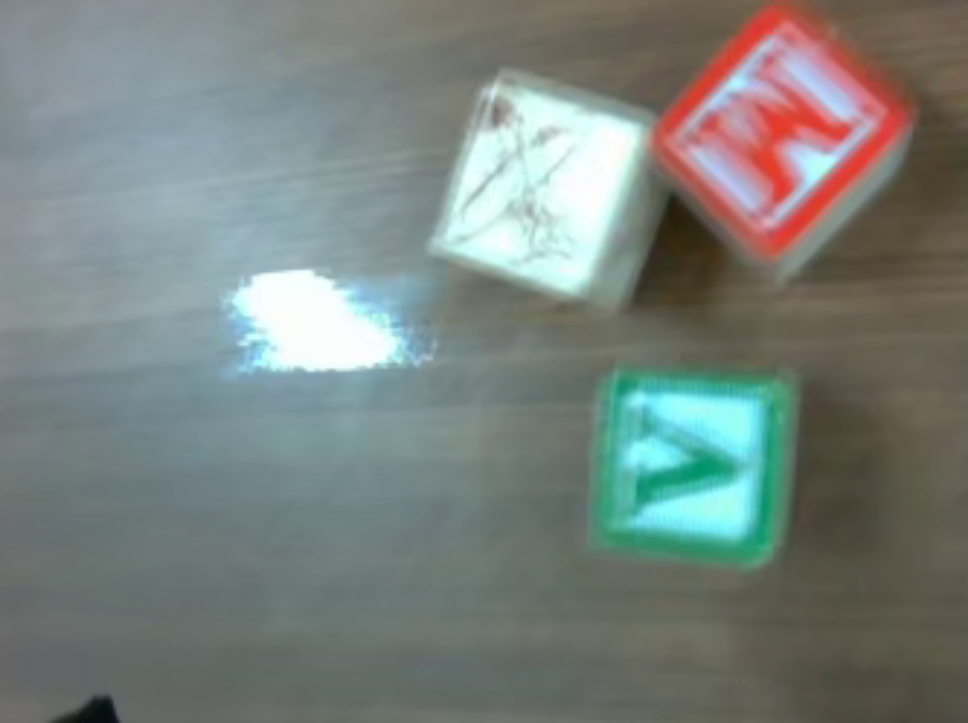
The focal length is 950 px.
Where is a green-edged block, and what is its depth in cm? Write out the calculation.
Position in the image: (693, 451)
Edge pixels: (691, 560), (699, 374)
Size in pixels = √((699 − 691)² + (560 − 374)²) = 186 px
Physical size ≈ 3.0 cm
Distance = focal length × physical size ÷ size in pixels = 950 × 3.0 ÷ 186 = 15.3 cm
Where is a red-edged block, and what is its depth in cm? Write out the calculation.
Position in the image: (783, 132)
Edge pixels: (706, 213), (860, 59)
Size in pixels = √((860 − 706)² + (213 − 59)²) = 218 px
Physical size ≈ 3.3 cm
Distance = focal length × physical size ÷ size in pixels = 950 × 3.3 ÷ 218 = 14.4 cm
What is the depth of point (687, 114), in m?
0.151
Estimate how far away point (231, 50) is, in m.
0.208
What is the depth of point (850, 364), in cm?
17.3
